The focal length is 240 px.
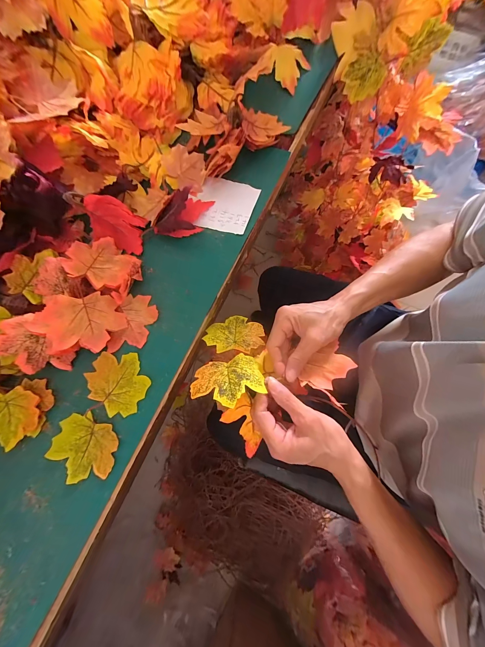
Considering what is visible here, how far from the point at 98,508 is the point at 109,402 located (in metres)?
0.132

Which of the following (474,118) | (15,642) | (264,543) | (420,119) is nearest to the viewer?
(15,642)

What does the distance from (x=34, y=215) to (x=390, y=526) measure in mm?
618

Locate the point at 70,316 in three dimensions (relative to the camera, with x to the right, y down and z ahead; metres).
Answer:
(-0.236, -0.010, 0.332)

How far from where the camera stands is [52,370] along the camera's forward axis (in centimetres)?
36.3

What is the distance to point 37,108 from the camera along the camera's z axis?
368 millimetres

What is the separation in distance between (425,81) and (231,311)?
84.8cm

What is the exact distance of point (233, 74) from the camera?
42.0 centimetres

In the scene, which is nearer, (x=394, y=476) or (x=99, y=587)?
(x=394, y=476)

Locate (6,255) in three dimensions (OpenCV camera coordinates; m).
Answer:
(-0.354, -0.102, 0.363)

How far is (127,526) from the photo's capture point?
0.892 metres

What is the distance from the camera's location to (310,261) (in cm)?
102.0

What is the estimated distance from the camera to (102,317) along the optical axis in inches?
13.75

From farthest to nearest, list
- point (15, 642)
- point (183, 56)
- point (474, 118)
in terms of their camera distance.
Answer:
point (474, 118) > point (183, 56) > point (15, 642)

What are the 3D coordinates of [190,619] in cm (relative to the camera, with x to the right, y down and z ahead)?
(-16.4, 94.1, 76.7)

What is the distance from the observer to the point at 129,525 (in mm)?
894

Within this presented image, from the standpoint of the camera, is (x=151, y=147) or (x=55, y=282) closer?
(x=55, y=282)

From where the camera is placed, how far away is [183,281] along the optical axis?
0.383m

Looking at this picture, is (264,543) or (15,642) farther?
(264,543)

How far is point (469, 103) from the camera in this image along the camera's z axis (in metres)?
0.958

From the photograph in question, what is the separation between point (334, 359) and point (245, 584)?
3.074ft

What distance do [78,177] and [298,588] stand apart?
1074 millimetres

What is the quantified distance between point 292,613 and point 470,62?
2.091m
